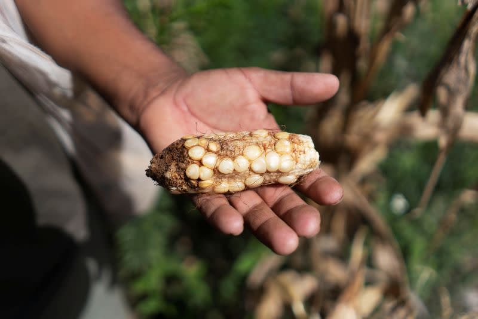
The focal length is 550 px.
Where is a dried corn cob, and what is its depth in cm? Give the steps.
Position in the image: (232, 162)
Edges: (146, 170), (317, 153)
Size in the image = √((317 - 146)² + (170 - 153)²) = 172 px
True size ≈ 12.3 cm
Distance = focal length × true size / size in the image = 550 × 12.3 / 172 = 39.3 cm
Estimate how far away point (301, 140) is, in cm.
40.9
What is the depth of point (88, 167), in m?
0.488
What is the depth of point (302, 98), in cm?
40.4
